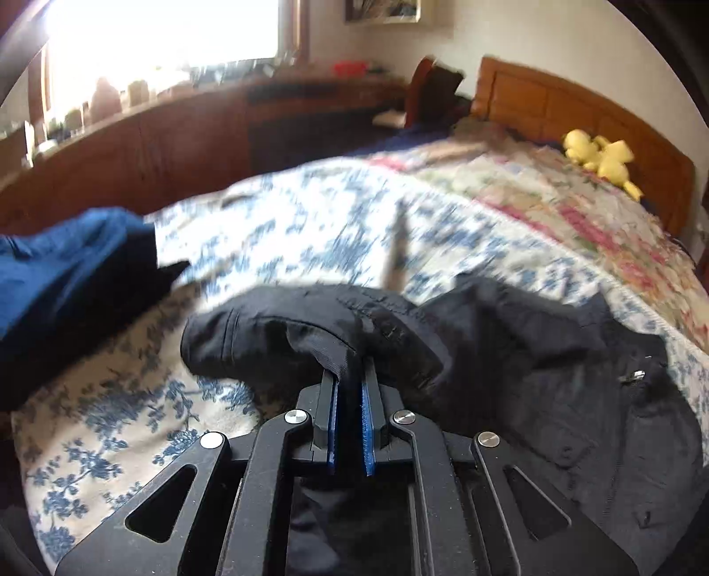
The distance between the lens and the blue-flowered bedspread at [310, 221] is 0.38 m.
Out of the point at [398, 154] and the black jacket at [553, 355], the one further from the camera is the point at [398, 154].
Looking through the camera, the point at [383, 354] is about 0.12 m away.
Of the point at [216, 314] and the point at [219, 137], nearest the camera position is the point at [216, 314].
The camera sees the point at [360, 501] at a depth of 0.12 m.
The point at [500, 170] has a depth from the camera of 0.69 m.
